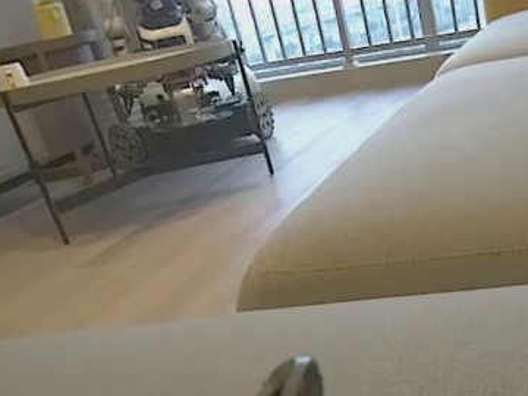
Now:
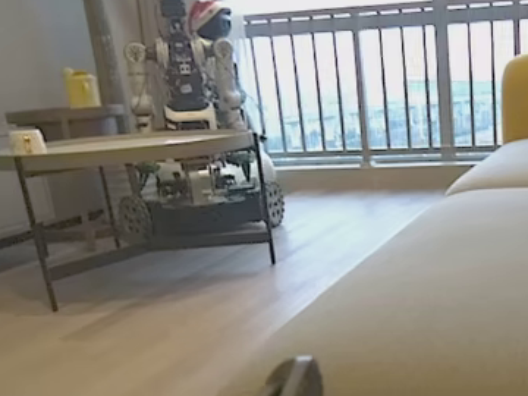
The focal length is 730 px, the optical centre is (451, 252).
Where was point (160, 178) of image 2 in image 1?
[144, 102]
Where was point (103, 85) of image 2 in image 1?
[71, 12]
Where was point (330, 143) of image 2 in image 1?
[310, 47]
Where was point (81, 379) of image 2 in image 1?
[107, 298]
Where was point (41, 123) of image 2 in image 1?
[18, 59]
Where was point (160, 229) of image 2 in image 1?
[154, 153]
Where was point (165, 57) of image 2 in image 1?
out of view
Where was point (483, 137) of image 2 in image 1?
[465, 23]
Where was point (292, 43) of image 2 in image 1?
out of view
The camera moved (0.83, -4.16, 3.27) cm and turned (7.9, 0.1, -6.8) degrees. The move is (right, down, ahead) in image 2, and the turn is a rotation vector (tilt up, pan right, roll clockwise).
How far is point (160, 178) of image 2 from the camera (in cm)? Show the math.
Same point in image 1: (144, 102)
Lens distortion: small
Without the rotation = (144, 102) rotated by (-7.9, -0.1, 6.8) degrees = (163, 170)
Shift in y = 170 − 178 = -8 px, too small to triangulate
Depth ≈ 296.2 cm
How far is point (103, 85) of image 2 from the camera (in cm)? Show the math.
Same point in image 1: (71, 12)
Lens distortion: small
Without the rotation = (71, 12) rotated by (-7.9, -0.1, 6.8) degrees = (108, 78)
Shift in y = 78 − 85 = -7 px, too small to triangulate
Depth ≈ 330.5 cm
